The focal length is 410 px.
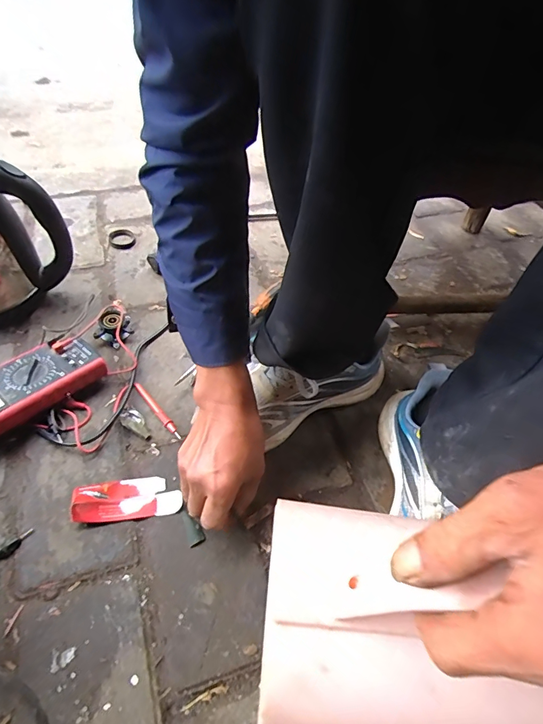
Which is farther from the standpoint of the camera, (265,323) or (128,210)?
(128,210)

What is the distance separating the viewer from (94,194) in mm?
849

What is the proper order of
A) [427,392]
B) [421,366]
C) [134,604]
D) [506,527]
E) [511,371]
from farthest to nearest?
[421,366] > [427,392] > [134,604] > [511,371] > [506,527]

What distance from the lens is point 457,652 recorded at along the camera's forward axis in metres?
0.17

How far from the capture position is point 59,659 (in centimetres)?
36.9

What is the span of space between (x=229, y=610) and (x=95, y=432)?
254 mm

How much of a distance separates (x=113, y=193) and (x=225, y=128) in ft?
2.08

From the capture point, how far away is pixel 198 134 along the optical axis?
313mm

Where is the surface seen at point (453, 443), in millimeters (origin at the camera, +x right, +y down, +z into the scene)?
(148, 66, 336)

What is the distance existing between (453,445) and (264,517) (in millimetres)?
226

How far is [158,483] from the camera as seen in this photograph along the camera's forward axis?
0.47 metres

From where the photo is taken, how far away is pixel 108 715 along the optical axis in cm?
34.8

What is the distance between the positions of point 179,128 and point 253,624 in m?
0.44

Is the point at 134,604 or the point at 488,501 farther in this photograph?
the point at 134,604

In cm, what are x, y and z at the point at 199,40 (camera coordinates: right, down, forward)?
(-4.5, -19.9, 25.7)

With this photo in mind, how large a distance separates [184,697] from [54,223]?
556 millimetres

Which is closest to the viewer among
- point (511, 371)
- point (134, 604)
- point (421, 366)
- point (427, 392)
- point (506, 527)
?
point (506, 527)

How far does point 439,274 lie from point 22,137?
4.693 ft

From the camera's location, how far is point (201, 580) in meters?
0.42

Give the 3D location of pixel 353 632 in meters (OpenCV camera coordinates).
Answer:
(0.045, 0.148, 0.227)

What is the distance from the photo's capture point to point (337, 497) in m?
0.49

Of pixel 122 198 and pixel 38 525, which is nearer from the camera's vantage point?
pixel 38 525

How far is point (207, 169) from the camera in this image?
338 mm
